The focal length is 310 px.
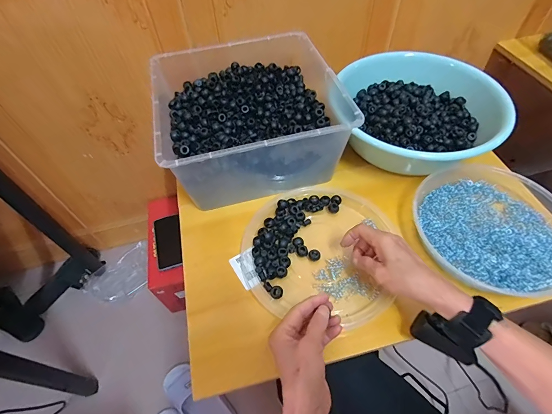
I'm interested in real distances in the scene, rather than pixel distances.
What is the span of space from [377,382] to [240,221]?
0.984 feet

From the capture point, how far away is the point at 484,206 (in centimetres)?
51.6

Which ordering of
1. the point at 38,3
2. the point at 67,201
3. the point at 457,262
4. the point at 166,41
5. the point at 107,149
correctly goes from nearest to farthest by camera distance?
the point at 457,262, the point at 38,3, the point at 166,41, the point at 107,149, the point at 67,201

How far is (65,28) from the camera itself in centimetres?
54.4

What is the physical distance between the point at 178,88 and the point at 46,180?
0.446m

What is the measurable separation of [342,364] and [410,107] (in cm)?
45.4

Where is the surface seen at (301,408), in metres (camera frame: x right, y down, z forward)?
(0.023, 0.186, 0.289)

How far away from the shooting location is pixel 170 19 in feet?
1.901

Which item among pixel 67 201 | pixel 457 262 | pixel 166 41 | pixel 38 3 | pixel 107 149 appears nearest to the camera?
pixel 457 262

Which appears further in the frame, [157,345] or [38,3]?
[157,345]

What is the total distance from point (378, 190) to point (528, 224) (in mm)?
227

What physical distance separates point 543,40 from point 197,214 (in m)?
0.918

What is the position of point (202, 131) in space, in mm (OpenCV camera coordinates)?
(-120, -124, 513)

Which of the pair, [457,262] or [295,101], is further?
[295,101]

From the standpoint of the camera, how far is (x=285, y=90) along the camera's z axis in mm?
622

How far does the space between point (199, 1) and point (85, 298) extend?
0.851 meters

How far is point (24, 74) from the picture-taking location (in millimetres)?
581

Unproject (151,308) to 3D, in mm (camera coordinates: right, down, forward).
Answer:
(-386, 313, 969)

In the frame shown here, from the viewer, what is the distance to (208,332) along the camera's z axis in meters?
0.418

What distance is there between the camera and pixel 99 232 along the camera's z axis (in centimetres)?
99.9

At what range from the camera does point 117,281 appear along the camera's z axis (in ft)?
3.157

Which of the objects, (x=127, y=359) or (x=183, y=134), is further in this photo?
(x=127, y=359)

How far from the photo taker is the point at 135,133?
2.459 feet
